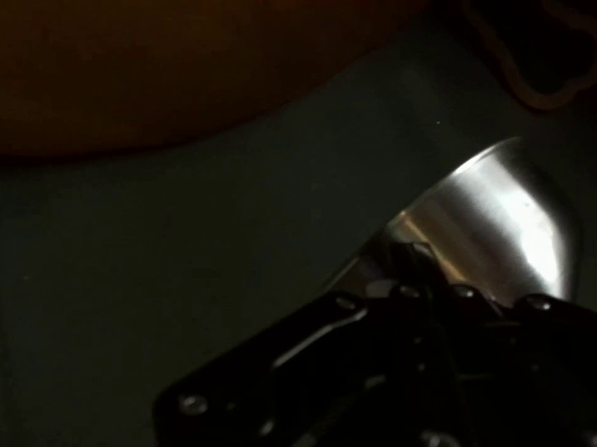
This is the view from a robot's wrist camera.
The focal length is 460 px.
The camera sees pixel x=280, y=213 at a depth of 832 mm.
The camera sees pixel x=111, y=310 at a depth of 688 mm.
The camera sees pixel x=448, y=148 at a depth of 1025 mm.
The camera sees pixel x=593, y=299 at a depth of 896 mm.
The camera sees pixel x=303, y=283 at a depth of 776 mm.
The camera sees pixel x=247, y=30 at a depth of 684 mm.
